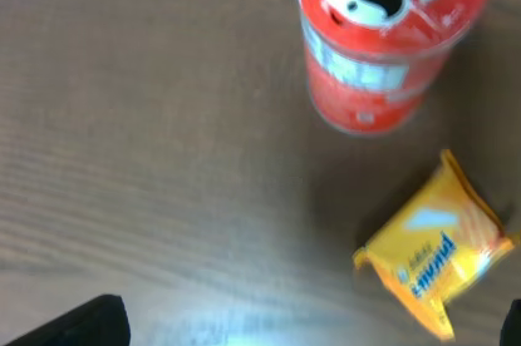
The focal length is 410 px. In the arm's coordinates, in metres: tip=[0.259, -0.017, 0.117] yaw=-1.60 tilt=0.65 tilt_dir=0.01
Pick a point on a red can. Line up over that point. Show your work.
Red can: pixel (391, 0)
Where the gripper would land: (315, 281)
Error right in the image ≈ 0.027 m
Error up in the image ≈ 0.101 m
Image right, in the arm's axes = (cos(yaw), sin(yaw)) = (cos(-1.60), sin(-1.60)) = (-0.029, -1.000)
Image up, in the arm's axes = (-sin(yaw), cos(yaw)) = (1.000, -0.029)
Move = error right * image right + error up * image up = 0.027 * (-0.029, -1.000) + 0.101 * (1.000, -0.029) = (0.100, -0.030) m
Goal = tip + move = (0.259, -0.017) + (0.100, -0.030) = (0.359, -0.047) m
Distance to move = sqrt(0.100^2 + (-0.030)^2) = 0.104 m
Lined up before moving (within 0.02 m)? 0.104 >= 0.02, so no
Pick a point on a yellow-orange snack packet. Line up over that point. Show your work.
Yellow-orange snack packet: pixel (436, 247)
Where the gripper would land: (315, 281)
Error right in the image ≈ 0.059 m
Error up in the image ≈ 0.018 m
Image right, in the arm's axes = (cos(yaw), sin(yaw)) = (cos(-1.60), sin(-1.60)) = (-0.029, -1.000)
Image up, in the arm's axes = (-sin(yaw), cos(yaw)) = (1.000, -0.029)
Move = error right * image right + error up * image up = 0.059 * (-0.029, -1.000) + 0.018 * (1.000, -0.029) = (0.016, -0.060) m
Goal = tip + move = (0.259, -0.017) + (0.016, -0.060) = (0.275, -0.077) m
Distance to move = sqrt(0.016^2 + (-0.060)^2) = 0.062 m
Lined up before moving (within 0.02 m)? 0.062 >= 0.02, so no
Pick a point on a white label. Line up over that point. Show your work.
White label: pixel (368, 75)
Where the gripper would land: (315, 281)
Error right in the image ≈ 0.021 m
Error up in the image ≈ 0.082 m
Image right, in the arm's axes = (cos(yaw), sin(yaw)) = (cos(-1.60), sin(-1.60)) = (-0.029, -1.000)
Image up, in the arm's axes = (-sin(yaw), cos(yaw)) = (1.000, -0.029)
Move = error right * image right + error up * image up = 0.021 * (-0.029, -1.000) + 0.082 * (1.000, -0.029) = (0.081, -0.023) m
Goal = tip + move = (0.259, -0.017) + (0.081, -0.023) = (0.340, -0.040) m
Distance to move = sqrt(0.081^2 + (-0.023)^2) = 0.084 m
Lined up before moving (within 0.02 m)? 0.084 >= 0.02, so no
